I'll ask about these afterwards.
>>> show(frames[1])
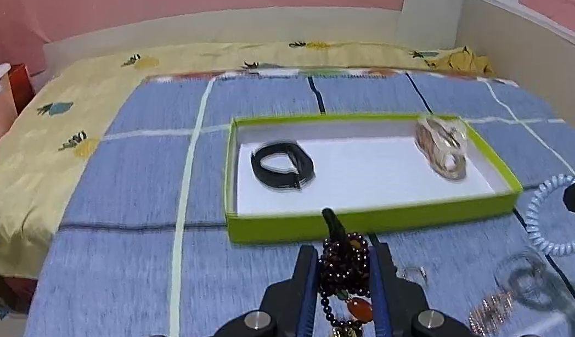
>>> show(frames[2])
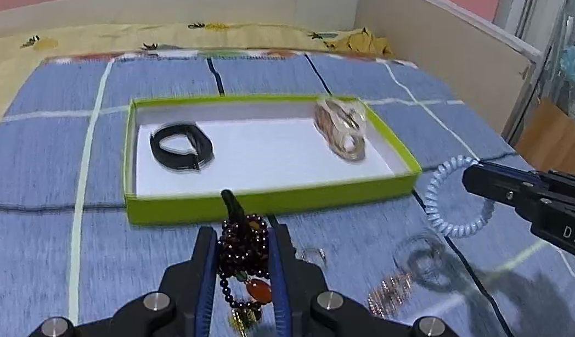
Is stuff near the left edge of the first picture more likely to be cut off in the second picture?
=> yes
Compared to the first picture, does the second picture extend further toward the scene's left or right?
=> right
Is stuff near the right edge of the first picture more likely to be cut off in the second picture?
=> no
